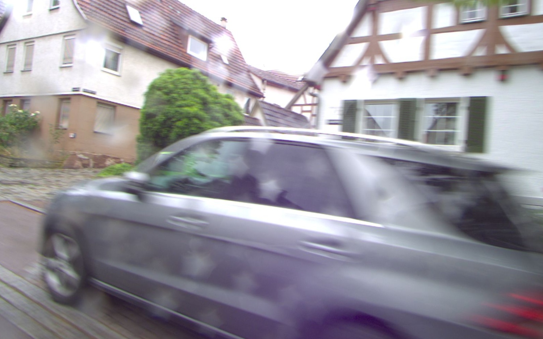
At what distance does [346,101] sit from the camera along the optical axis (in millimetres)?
9986

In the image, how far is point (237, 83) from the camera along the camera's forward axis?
22918mm

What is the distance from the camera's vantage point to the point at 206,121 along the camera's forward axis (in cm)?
1181

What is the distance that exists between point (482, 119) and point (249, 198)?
781 centimetres

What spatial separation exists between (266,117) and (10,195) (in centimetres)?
1035

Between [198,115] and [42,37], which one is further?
[42,37]

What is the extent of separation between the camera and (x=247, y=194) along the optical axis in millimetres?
2396

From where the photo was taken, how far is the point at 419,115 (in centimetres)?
892

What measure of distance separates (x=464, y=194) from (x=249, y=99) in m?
24.2

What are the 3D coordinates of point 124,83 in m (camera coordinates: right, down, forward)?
(-6.74, -3.84, 16.68)

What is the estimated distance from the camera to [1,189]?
935 centimetres

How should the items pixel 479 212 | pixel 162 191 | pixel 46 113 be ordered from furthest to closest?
pixel 46 113
pixel 162 191
pixel 479 212

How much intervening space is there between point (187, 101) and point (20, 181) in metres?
5.49

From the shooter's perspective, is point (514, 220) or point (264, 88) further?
point (264, 88)

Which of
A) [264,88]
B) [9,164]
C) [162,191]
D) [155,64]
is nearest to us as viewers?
[162,191]

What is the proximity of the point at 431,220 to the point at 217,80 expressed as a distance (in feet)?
67.8

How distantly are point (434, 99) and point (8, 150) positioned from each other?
16.1 m

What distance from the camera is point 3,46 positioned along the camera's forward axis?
1870cm

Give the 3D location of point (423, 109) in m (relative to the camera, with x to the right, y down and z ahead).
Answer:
(3.90, -1.47, 8.99)

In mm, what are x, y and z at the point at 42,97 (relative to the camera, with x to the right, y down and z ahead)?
(-10450, -3186, 16748)

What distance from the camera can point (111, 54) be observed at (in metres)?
16.3

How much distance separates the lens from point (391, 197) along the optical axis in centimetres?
202

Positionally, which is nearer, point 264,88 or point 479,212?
point 479,212
